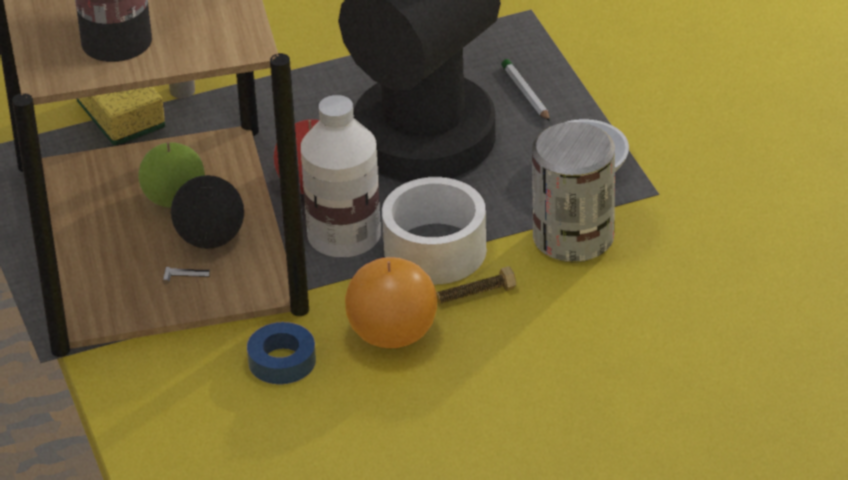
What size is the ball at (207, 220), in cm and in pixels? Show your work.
Real size ~ 6.6 cm
Opposite edges: (207, 175), (207, 248)
Size in the image = 248 - 175 = 73 px
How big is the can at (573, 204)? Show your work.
Real size ~ 12.6 cm
Opposite edges: (573, 122), (573, 261)
Size in the image = 261 - 122 = 139 px
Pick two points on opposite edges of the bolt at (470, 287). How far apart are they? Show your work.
Real size ~ 7.2 cm
Opposite edges: (437, 296), (514, 276)
Size in the image = sqrt((514 - 437)**2 + (296 - 276)**2) = 80 px
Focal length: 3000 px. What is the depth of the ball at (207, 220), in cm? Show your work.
Depth = focal length * real size / size in the image = 3000 * 6.6 / 73 = 271.2 cm
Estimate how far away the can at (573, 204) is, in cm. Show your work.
Depth = focal length * real size / size in the image = 3000 * 12.6 / 139 = 271.9 cm
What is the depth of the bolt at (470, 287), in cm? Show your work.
Depth = focal length * real size / size in the image = 3000 * 7.2 / 80 = 270.0 cm
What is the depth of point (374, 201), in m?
2.711
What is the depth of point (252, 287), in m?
2.690
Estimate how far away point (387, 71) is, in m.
2.743
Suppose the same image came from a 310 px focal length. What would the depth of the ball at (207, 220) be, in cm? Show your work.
Depth = focal length * real size / size in the image = 310 * 6.6 / 73 = 28.0 cm
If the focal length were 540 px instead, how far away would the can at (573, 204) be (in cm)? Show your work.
Depth = focal length * real size / size in the image = 540 * 12.6 / 139 = 48.9 cm
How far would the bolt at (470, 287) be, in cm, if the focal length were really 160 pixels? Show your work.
Depth = focal length * real size / size in the image = 160 * 7.2 / 80 = 14.4 cm
